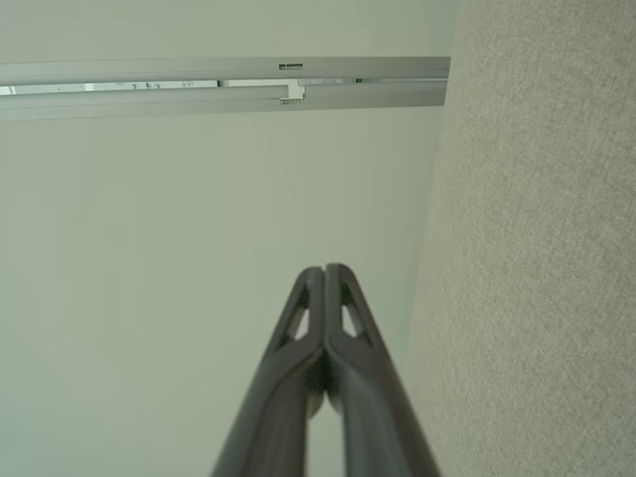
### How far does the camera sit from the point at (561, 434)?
21.0 cm

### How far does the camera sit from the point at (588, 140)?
18.5 cm

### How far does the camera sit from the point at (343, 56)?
63.2 cm

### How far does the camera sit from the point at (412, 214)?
75.7 cm

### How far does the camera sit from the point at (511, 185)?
24.6 cm

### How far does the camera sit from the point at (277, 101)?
65.1 cm

